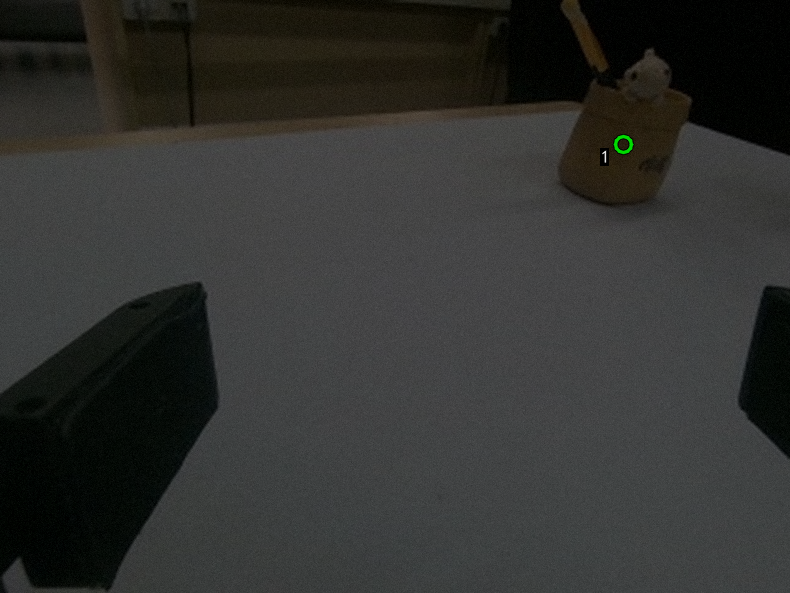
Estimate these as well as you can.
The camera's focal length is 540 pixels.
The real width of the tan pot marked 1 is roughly 7 cm.
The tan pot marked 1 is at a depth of 38 cm.
